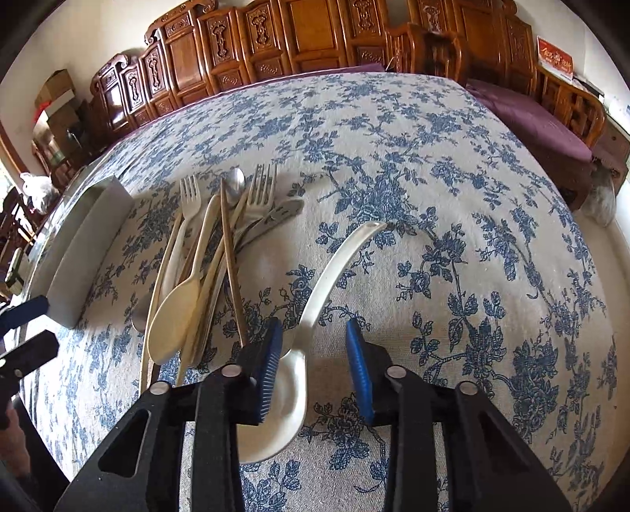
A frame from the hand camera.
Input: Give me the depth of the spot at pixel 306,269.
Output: Maybe 0.160 metres.
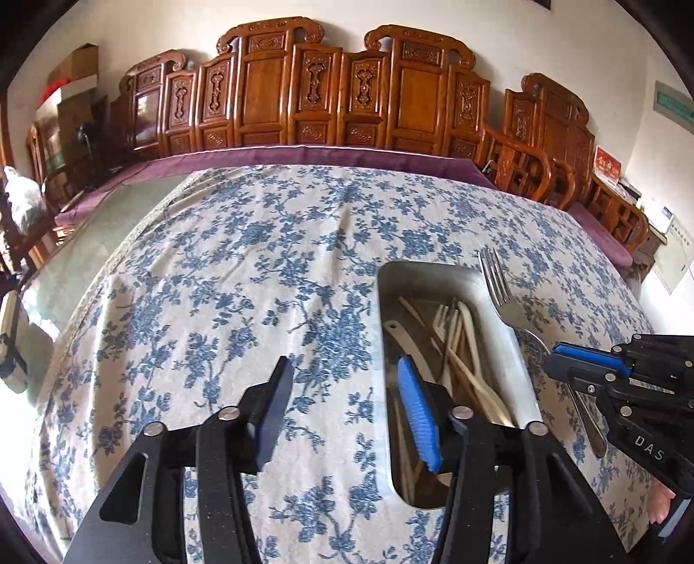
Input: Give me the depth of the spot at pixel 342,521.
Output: Maybe 0.139 metres.
